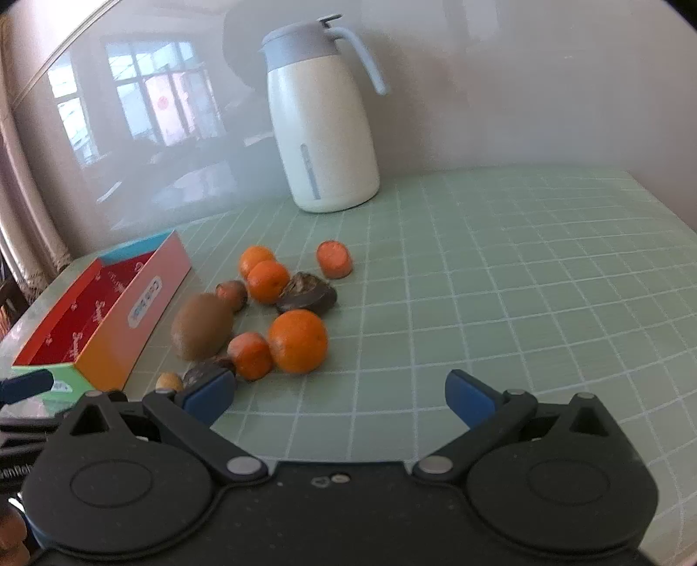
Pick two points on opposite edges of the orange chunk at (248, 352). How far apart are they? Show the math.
True size: about 3.3 cm
Edge pixels: (240, 334), (261, 377)
Apparent size = sqrt((261 - 240)^2 + (377 - 334)^2) = 48 px
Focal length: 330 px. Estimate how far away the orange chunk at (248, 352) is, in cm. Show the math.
Depth = focal length * true size / apparent size = 330 * 3.3 / 48 = 22.7 cm
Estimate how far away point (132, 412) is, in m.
0.07
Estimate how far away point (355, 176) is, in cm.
39.3
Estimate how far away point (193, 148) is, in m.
0.50
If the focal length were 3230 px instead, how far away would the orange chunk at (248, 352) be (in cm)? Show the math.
Depth = focal length * true size / apparent size = 3230 * 3.3 / 48 = 222.1 cm
